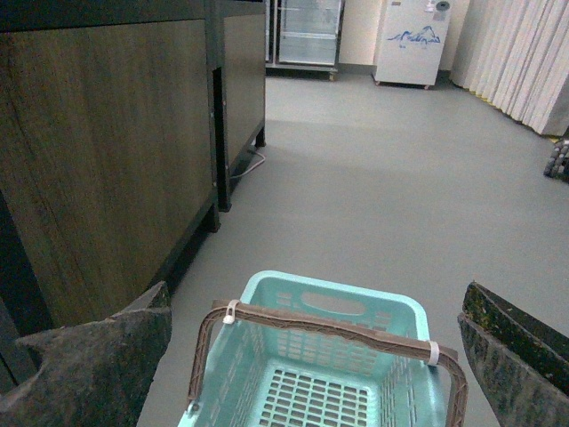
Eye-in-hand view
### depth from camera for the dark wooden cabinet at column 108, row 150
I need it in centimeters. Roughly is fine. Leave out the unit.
51

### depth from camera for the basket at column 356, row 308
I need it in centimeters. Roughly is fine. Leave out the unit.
62

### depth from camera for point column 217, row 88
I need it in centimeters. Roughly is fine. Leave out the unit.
96

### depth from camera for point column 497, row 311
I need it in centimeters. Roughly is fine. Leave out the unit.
9

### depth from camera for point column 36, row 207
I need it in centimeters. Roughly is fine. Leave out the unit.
38

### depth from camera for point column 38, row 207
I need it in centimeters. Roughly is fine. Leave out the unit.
38

